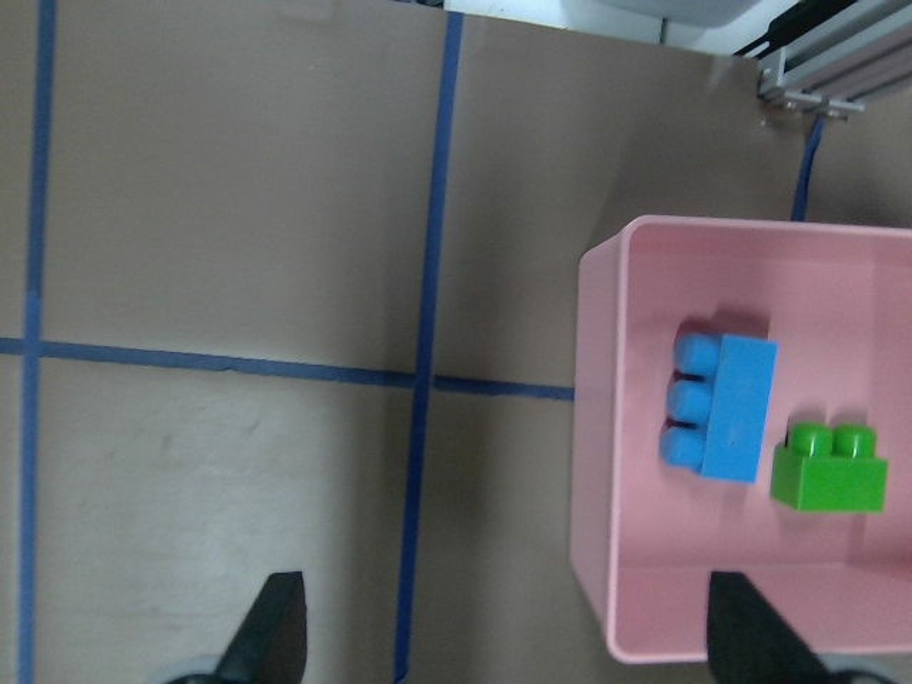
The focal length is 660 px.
Suppose another picture is butted against this photo's left edge. Is the blue block @ (717, 405) nearer that shared border than the opposite edge?
(1) no
(2) yes
1
Would pulling the green block @ (828, 470) to the left bring it closer to the centre of the photo?
(1) yes
(2) no
1
